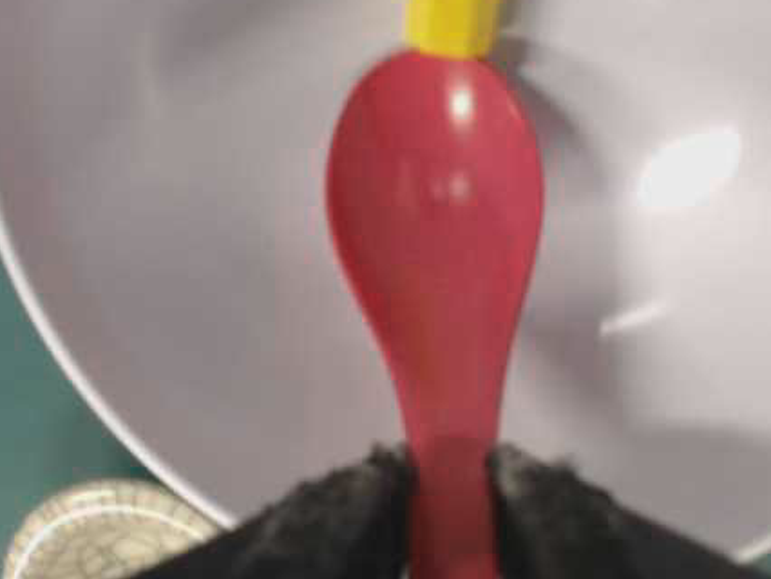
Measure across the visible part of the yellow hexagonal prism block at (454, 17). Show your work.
Real size ~ 1.6 cm
Edges: (406, 17), (500, 17)
Size in pixels = 500 - 406 = 94 px
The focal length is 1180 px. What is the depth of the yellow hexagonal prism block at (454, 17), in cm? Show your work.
Depth = focal length * real size / size in pixels = 1180 * 1.6 / 94 = 20.1 cm
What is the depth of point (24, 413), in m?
0.27
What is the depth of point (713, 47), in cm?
20.8
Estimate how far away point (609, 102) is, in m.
0.22
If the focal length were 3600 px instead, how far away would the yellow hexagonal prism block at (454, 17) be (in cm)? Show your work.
Depth = focal length * real size / size in pixels = 3600 * 1.6 / 94 = 61.3 cm
